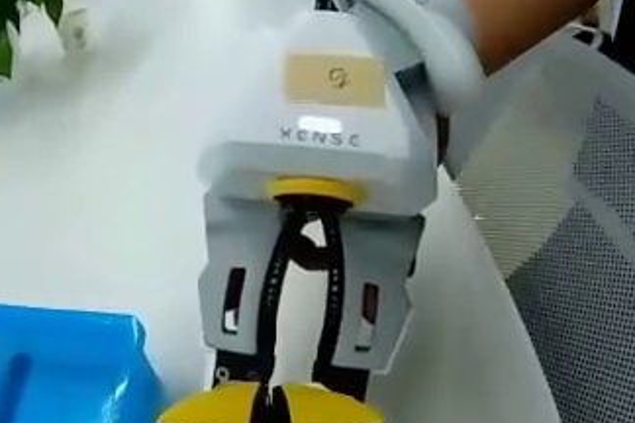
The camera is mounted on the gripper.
1. Could you work out the distance between the pale yellow sticker seen at (322, 79) and the blue container seen at (48, 400) in centimetres?
Somewhere around 23.9 centimeters.
2. Quick question, how long is the pale yellow sticker seen at (322, 79) in centimetres?
Roughly 2.5 centimeters at its longest.
3. Estimate how far from the lens the pale yellow sticker seen at (322, 79) is. In centimetres, please.
The pale yellow sticker seen at (322, 79) sits about 9.9 centimeters away.
